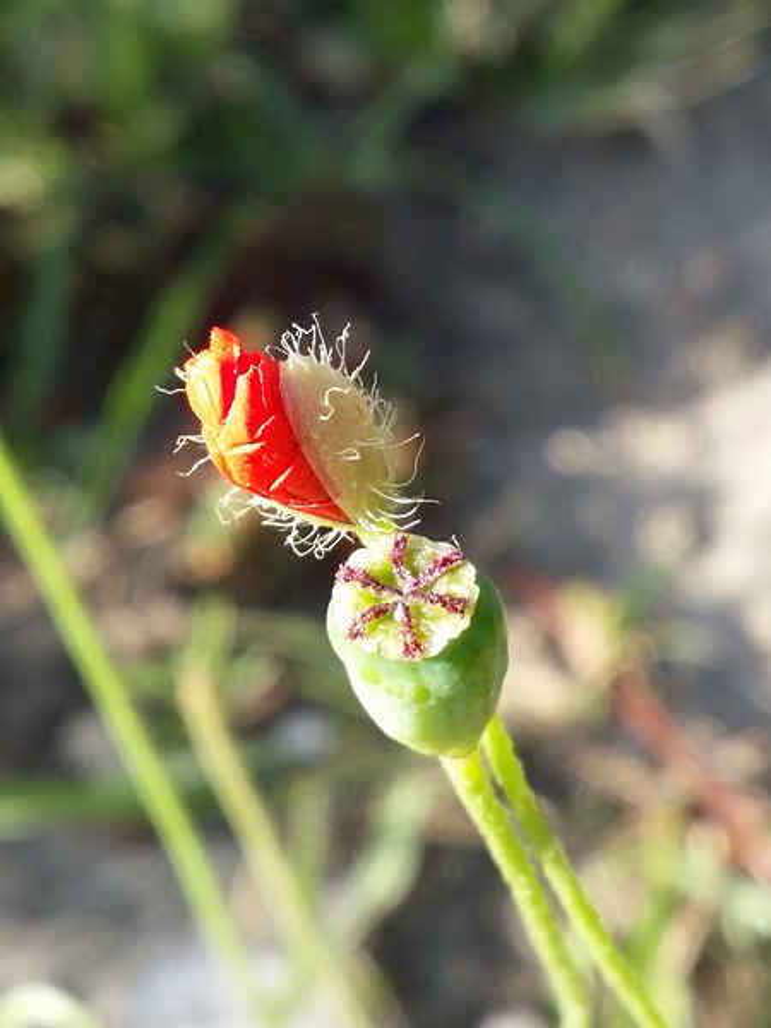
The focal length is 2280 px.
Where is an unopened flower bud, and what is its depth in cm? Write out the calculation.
Position in the image: (298, 436)
Opposite edges: (208, 346), (393, 530)
Apparent size = √((393 - 208)² + (530 - 346)²) = 261 px
Real size ≈ 1.6 cm
Distance = focal length · real size / apparent size = 2280 · 1.6 / 261 = 14.0 cm
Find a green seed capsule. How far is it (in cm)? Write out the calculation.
Position in the image: (420, 641)
Opposite edges: (382, 538), (461, 754)
Apparent size = √((461 - 382)² + (754 - 538)²) = 230 px
Real size ≈ 1.4 cm
Distance = focal length · real size / apparent size = 2280 · 1.4 / 230 = 13.9 cm
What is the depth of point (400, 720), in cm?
14.3
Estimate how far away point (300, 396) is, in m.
0.14
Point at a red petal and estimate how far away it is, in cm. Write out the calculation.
Position in the image: (252, 427)
Opposite edges: (204, 350), (336, 523)
Apparent size = √((336 - 204)² + (523 - 350)²) = 218 px
Real size ≈ 1.3 cm
Distance = focal length · real size / apparent size = 2280 · 1.3 / 218 = 13.6 cm
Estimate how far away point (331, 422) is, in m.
0.14
